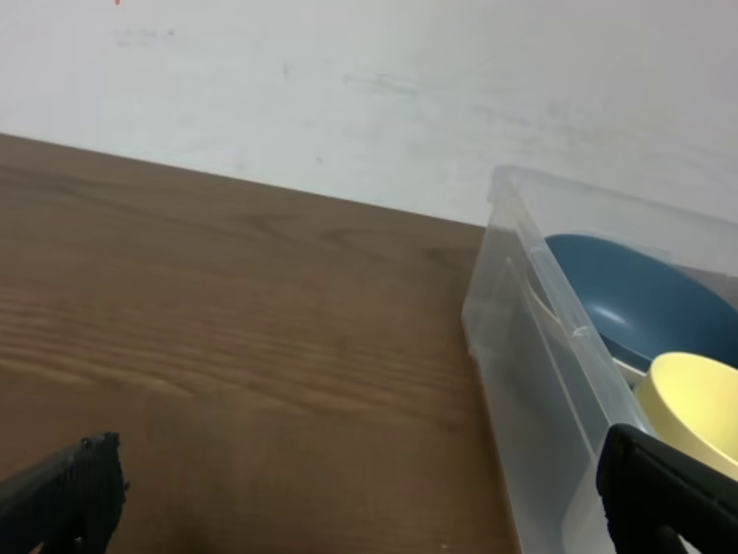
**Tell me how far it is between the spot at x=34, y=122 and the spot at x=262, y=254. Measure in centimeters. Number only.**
30.7

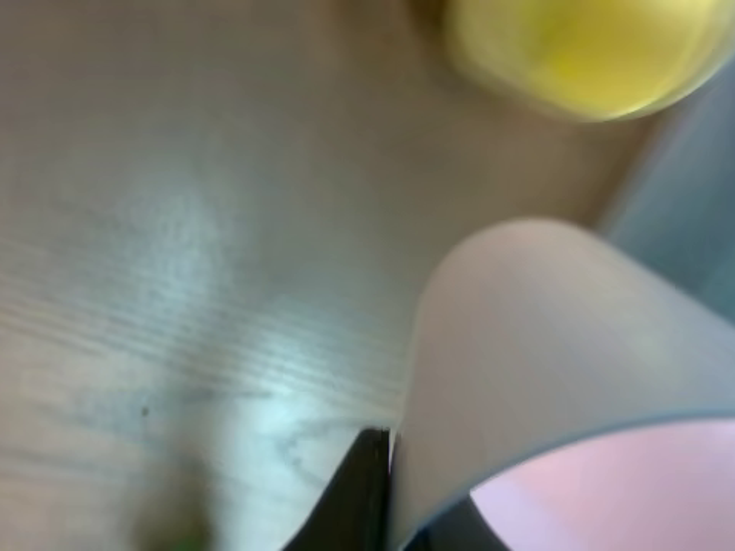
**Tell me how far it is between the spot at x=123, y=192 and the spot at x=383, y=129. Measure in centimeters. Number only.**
11.8

